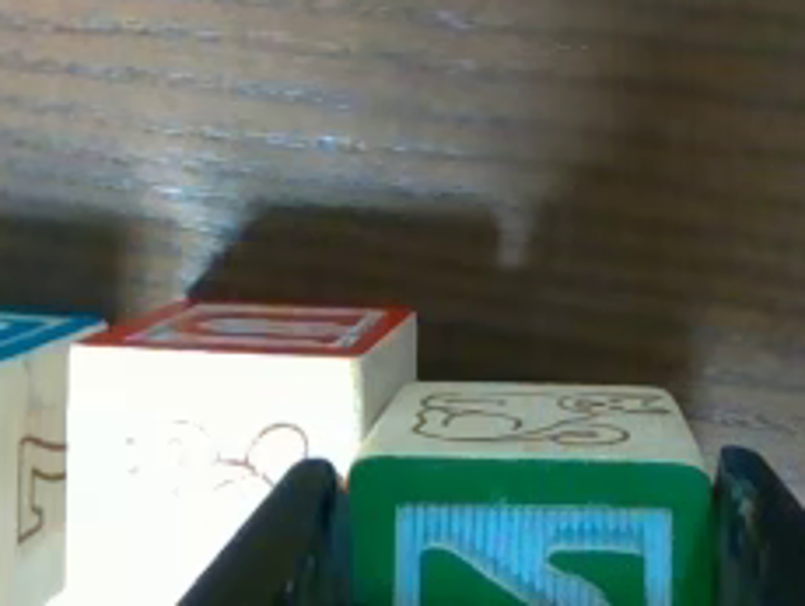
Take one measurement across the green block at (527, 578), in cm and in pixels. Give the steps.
Real size ≈ 2.6 cm
Edge pixels: (353, 577), (707, 581)
Size in pixels = √((707 − 353)² + (581 − 577)²) = 354 px
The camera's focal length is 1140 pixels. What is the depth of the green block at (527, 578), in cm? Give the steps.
Depth = focal length × real size / size in pixels = 1140 × 2.6 / 354 = 8.4 cm
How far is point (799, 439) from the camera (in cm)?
13.4
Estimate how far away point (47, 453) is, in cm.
12.3
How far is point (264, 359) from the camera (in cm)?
10.9
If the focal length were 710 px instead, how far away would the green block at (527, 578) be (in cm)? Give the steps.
Depth = focal length × real size / size in pixels = 710 × 2.6 / 354 = 5.2 cm
